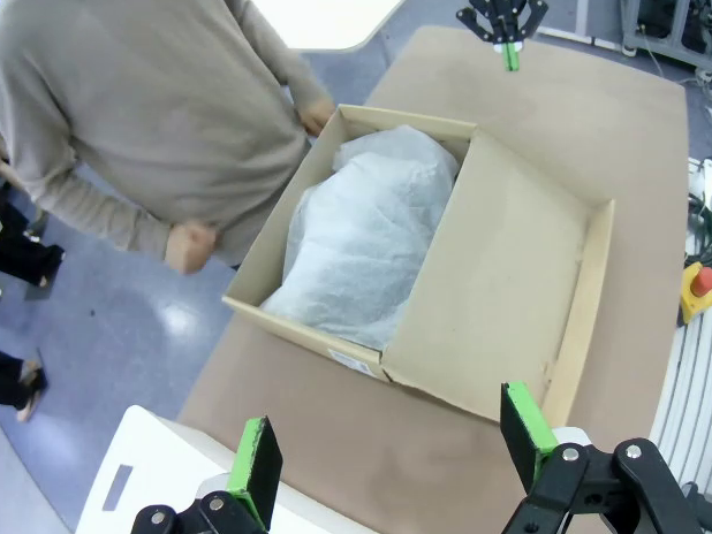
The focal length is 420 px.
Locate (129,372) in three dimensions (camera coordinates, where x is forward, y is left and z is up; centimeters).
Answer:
(176.4, 108.7, -50.2)

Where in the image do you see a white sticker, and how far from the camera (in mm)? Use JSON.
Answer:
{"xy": [354, 360], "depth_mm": 440}

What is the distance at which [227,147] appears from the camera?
2.052 ft

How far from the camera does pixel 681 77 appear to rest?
1604 millimetres

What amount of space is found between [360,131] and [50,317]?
2.47 meters

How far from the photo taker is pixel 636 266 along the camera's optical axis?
1.611 feet

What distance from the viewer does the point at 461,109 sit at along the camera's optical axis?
2.251 feet

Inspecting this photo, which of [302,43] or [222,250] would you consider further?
[302,43]

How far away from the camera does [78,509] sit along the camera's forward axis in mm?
1526

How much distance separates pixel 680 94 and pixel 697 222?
0.26 metres

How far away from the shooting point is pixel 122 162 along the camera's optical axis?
54.9 cm

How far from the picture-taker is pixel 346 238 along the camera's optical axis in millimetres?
476

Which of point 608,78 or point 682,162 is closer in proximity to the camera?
point 682,162

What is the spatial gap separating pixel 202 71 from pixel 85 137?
195mm

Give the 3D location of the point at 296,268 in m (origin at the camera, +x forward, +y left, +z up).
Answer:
(0.482, 0.069, -0.002)

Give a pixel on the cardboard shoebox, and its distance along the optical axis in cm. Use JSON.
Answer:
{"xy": [504, 282], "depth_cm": 46.6}

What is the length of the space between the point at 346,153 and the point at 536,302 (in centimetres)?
33.4

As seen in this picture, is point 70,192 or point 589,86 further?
point 589,86

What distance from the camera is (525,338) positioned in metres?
0.46
